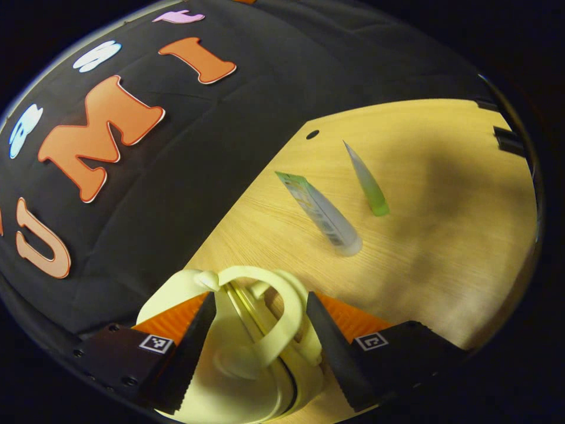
the black cloth wall at x=212, y=147 camera depth: 58.1cm.
the point at x=192, y=107 distance from viewpoint: 48.5cm.
distance from camera to the point at x=361, y=319: 8.9cm.
depth reading for the point at x=150, y=206: 50.9cm.
3D distance between the black cloth wall at x=212, y=147 and the point at x=287, y=97: 37.6cm.
distant one of the point at x=142, y=277, the point at x=333, y=259: The point at x=142, y=277.
which nearer the point at x=289, y=232 or the point at x=287, y=97: The point at x=289, y=232.
